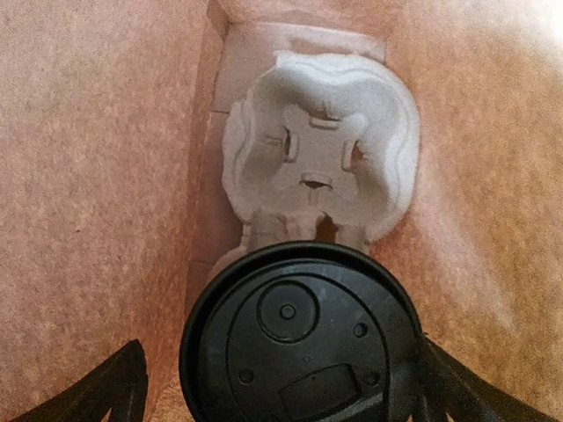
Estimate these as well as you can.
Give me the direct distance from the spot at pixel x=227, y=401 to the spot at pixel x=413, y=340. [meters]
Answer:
approx 0.065 m
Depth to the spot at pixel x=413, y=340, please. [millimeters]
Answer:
It's 88 mm away.
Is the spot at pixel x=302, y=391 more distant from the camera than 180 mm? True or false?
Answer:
false
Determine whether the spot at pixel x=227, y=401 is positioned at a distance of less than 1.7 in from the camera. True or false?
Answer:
false
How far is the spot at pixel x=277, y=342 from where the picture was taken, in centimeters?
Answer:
That's 9.2 cm.
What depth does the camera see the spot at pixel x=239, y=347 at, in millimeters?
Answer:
Approximately 92 mm.
